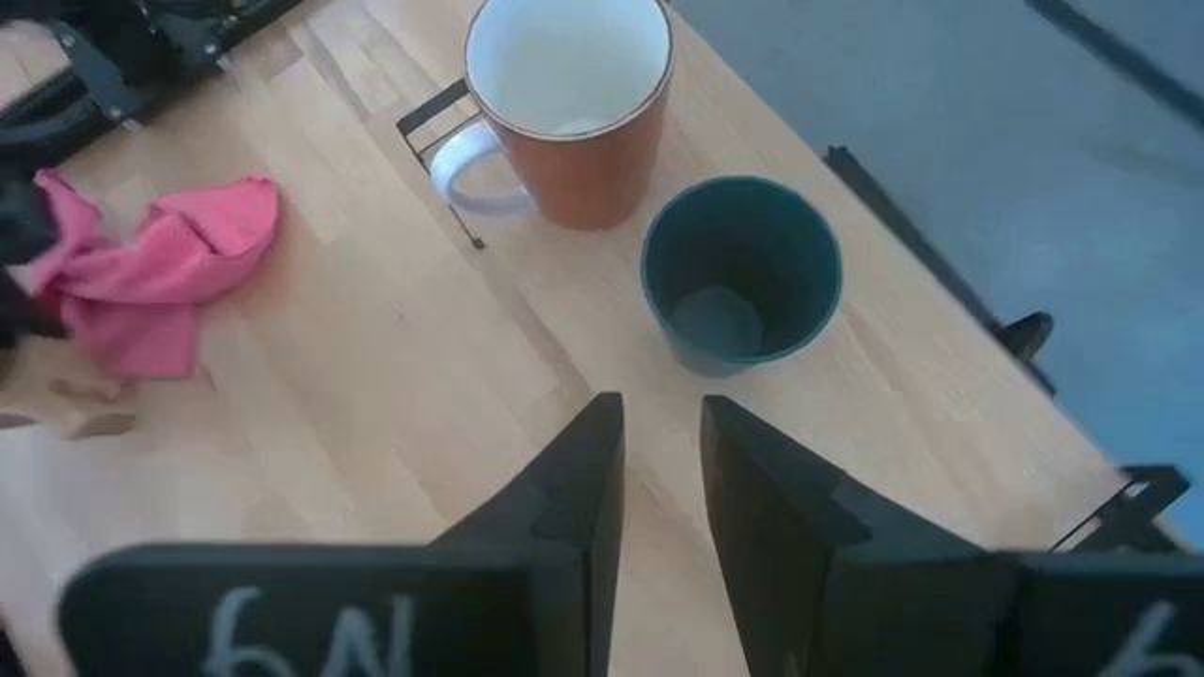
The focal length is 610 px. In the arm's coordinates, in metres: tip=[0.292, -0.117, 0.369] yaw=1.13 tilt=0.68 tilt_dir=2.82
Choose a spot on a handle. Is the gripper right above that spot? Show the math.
Handle: pixel (475, 143)
Spot straight below the gripper: (664, 521)
Offset right in the picture: about -0.086 m
Offset up in the picture: about 0.168 m
Picture right, in the arm's axes = (cos(yaw), sin(yaw)) = (cos(1.13), sin(1.13)) = (0.427, 0.904)
Picture up, in the arm's axes = (-sin(yaw), cos(yaw)) = (-0.904, 0.427)
Move = offset right * picture right + offset up * picture up = -0.086 * (0.427, 0.904) + 0.168 * (-0.904, 0.427) = (-0.189, -0.006) m
Goal = tip + move = (0.292, -0.117) + (-0.189, -0.006) = (0.103, -0.123) m
Distance to move = sqrt((-0.189)^2 + (-0.006)^2) = 0.189 m
Lined up (within 0.02 m)? 0.189 >= 0.02, so no
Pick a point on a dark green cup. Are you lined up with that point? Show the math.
Dark green cup: pixel (742, 251)
Spot straight below the gripper: (664, 521)
Offset right in the picture: about 0.044 m
Offset up in the picture: about 0.126 m
Picture right, in the arm's axes = (cos(yaw), sin(yaw)) = (cos(1.13), sin(1.13)) = (0.427, 0.904)
Picture up, in the arm's axes = (-sin(yaw), cos(yaw)) = (-0.904, 0.427)
Move = offset right * picture right + offset up * picture up = 0.044 * (0.427, 0.904) + 0.126 * (-0.904, 0.427) = (-0.095, 0.094) m
Goal = tip + move = (0.292, -0.117) + (-0.095, 0.094) = (0.197, -0.023) m
Distance to move = sqrt((-0.095)^2 + 0.094^2) = 0.134 m
Lined up (within 0.02 m)? 0.134 >= 0.02, so no
